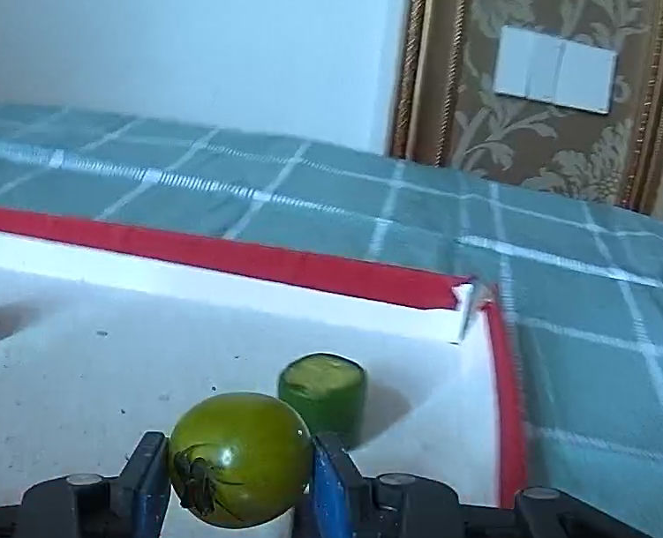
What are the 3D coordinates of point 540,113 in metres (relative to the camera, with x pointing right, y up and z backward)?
(0.282, 0.206, -0.835)

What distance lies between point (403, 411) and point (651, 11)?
78.4cm

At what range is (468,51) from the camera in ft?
2.600

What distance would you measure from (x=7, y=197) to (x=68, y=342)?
0.678 feet

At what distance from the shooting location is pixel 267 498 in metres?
0.121

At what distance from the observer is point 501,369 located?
0.262 metres

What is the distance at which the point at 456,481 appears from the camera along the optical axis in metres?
0.236

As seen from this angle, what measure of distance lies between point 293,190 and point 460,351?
23.5cm

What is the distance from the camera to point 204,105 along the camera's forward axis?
87.9 centimetres

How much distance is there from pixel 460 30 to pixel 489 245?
42.4 cm

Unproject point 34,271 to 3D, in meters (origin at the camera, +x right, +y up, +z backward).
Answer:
(-0.157, 0.000, -0.327)

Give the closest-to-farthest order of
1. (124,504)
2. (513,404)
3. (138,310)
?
(124,504) → (513,404) → (138,310)

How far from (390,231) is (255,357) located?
0.190 metres

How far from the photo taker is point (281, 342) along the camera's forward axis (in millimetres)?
304

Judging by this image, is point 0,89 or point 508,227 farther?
point 0,89

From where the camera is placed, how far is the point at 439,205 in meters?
0.525

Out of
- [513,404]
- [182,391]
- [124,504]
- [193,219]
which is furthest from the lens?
[193,219]

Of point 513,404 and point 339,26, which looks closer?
point 513,404

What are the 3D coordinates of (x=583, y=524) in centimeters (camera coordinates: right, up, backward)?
(3.6, -3.4, -8.2)

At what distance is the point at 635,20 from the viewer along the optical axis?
79.4cm

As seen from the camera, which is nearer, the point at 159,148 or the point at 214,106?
the point at 159,148

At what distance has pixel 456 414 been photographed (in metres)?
0.273

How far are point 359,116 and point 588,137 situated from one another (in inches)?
12.67
